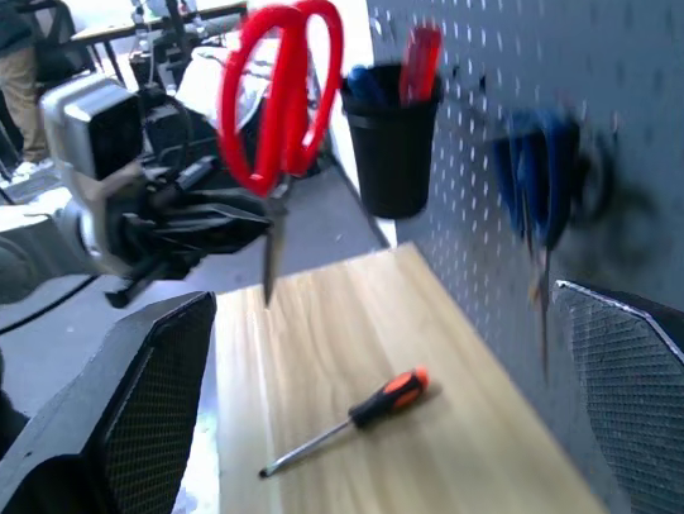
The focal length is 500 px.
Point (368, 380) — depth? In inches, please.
19.7
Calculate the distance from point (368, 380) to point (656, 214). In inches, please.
12.9
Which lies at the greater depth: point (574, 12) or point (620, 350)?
point (574, 12)
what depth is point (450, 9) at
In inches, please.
14.8
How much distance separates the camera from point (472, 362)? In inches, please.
19.4
